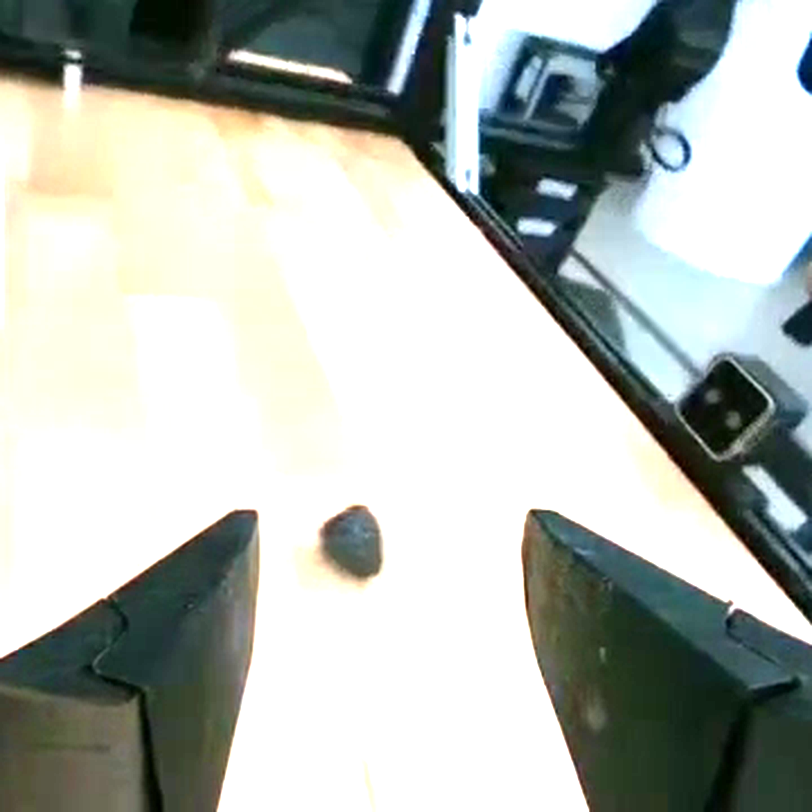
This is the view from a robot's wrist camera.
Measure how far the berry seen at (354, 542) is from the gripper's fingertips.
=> About 16.1 centimeters from the berry seen at (354, 542).
